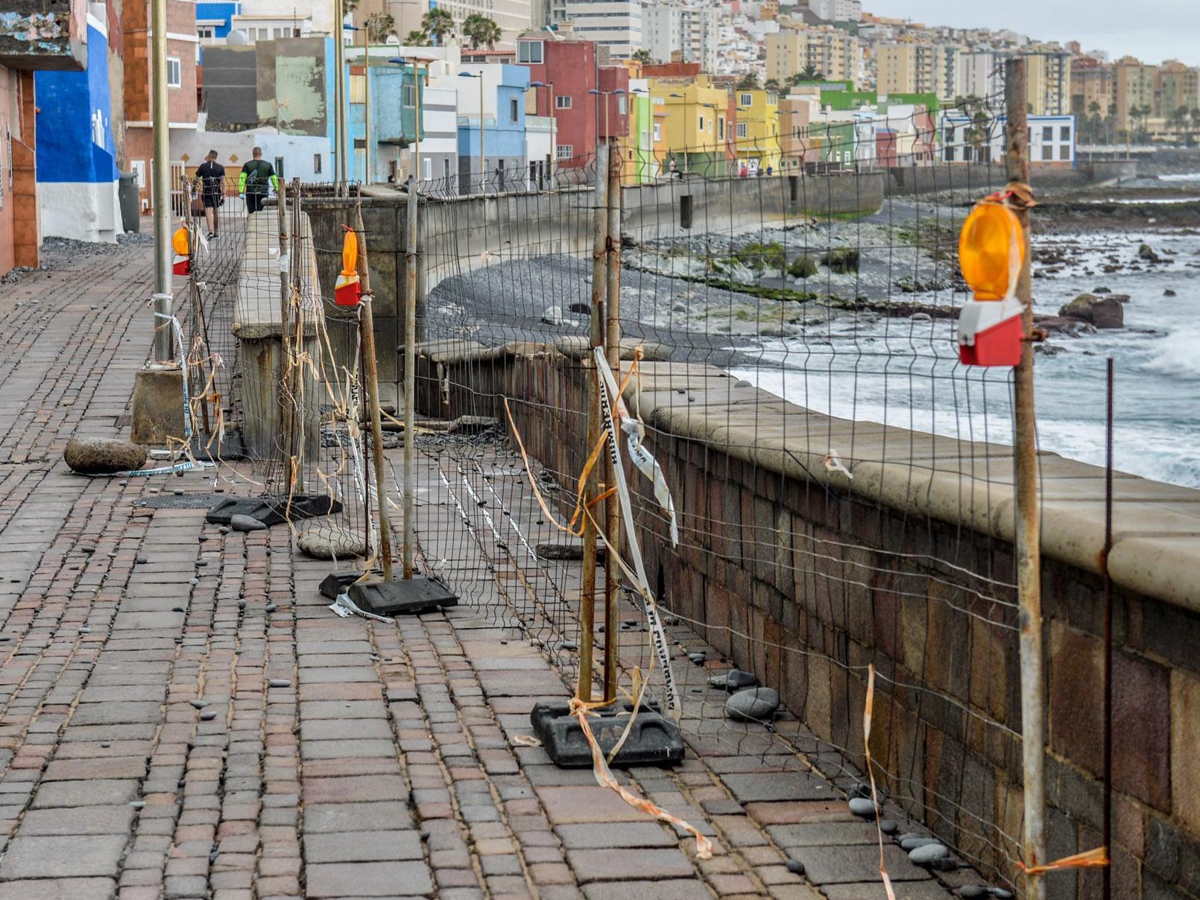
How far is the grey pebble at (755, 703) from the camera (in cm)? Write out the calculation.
Edge pixels: (725, 703), (779, 703)
Physical span ≈ 19.0 cm
Span in pixels = 779 - 725 = 54 px
Focal length ≈ 1810 px
Depth = focal length · physical span / span in pixels = 1810 · 19.0 / 54 = 636.9 cm
